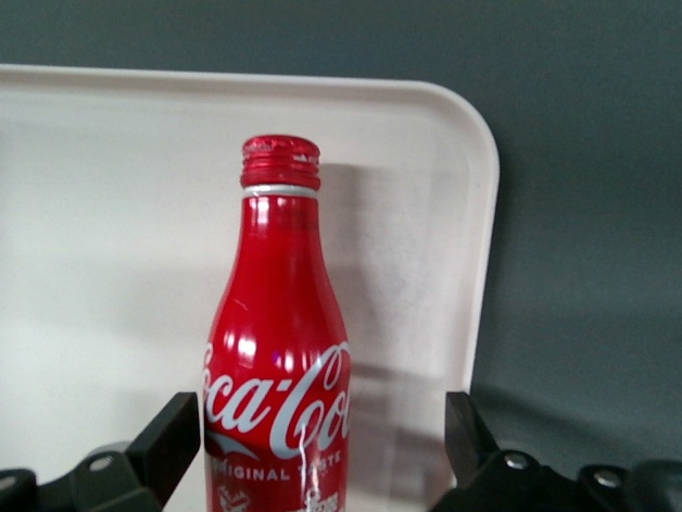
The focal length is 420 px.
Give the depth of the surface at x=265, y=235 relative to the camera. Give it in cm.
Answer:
Maybe 14.1 cm.
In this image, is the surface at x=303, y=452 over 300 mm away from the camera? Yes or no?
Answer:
No
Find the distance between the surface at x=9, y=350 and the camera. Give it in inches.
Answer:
It's about 8.5 in away.
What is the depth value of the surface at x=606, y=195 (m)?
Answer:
0.163 m from the camera.
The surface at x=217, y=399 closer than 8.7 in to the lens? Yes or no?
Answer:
Yes
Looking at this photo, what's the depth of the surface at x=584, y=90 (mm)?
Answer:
Around 165 mm.
